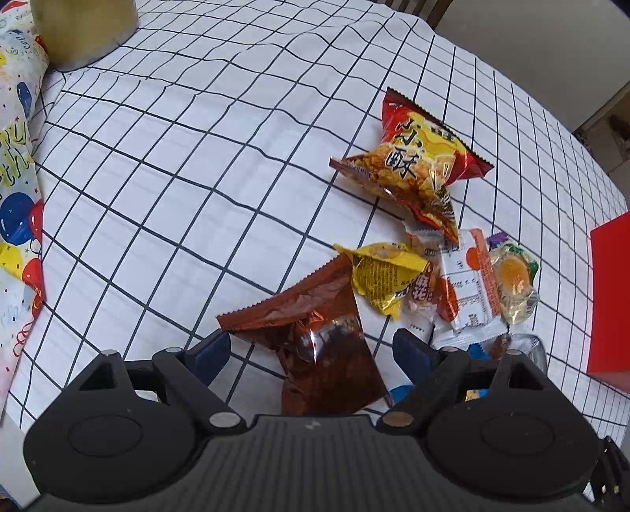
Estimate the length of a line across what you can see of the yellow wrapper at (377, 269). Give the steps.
Physical span ≈ 5.9 cm
Edge pixels: (334, 244), (409, 287)
Span in pixels = √((409 - 334)² + (287 - 244)²) = 86 px
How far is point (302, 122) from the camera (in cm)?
23.5
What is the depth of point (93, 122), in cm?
20.7
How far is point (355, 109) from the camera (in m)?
0.251
